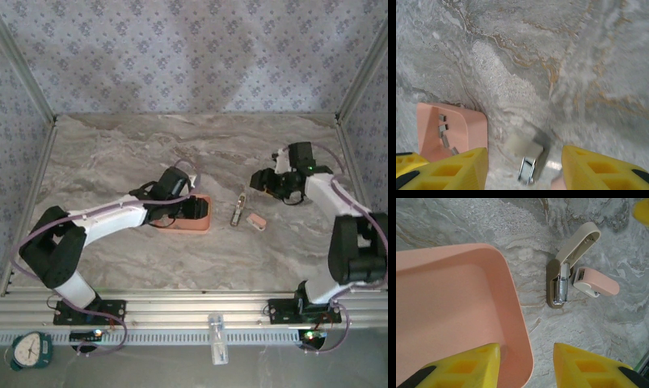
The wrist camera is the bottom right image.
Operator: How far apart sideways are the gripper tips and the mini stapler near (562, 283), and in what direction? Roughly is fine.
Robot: Right by 2 inches
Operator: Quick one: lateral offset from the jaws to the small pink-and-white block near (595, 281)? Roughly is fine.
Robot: Right by 4 inches
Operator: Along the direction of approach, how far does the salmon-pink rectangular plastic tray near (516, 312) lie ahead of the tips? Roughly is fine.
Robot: 2 inches
